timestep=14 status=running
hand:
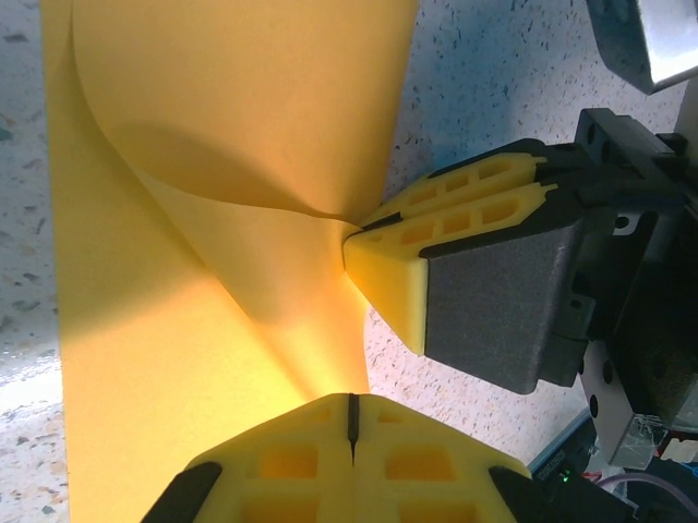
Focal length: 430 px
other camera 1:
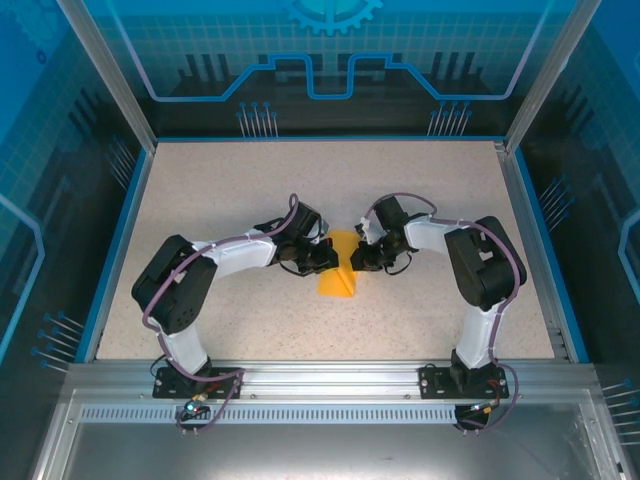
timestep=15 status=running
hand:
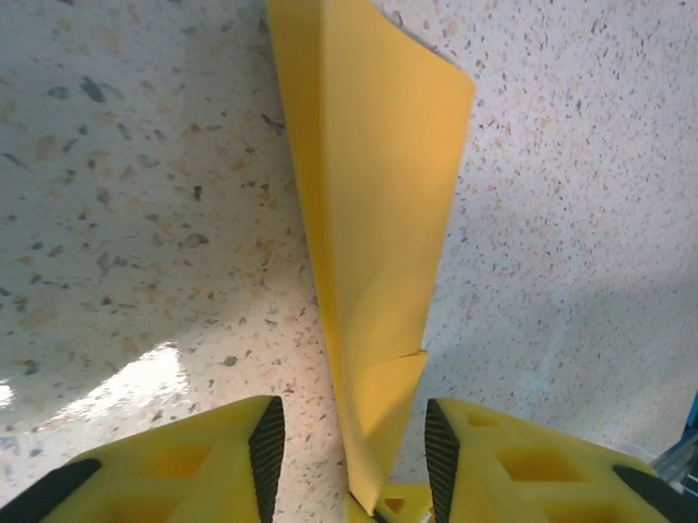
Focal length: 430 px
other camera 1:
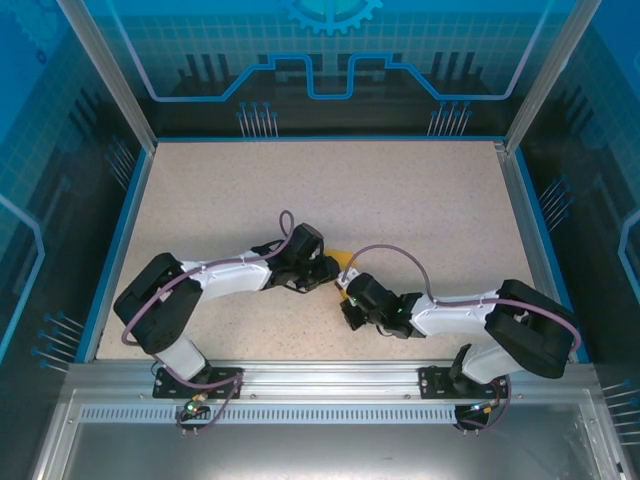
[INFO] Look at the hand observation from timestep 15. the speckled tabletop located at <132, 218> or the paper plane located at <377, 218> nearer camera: speckled tabletop
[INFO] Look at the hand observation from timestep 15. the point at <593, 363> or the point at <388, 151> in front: point at <388, 151>
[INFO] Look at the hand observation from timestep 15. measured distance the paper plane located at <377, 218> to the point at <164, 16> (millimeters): 76
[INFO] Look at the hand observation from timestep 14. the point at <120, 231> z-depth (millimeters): 98
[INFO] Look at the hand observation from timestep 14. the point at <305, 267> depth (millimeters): 132
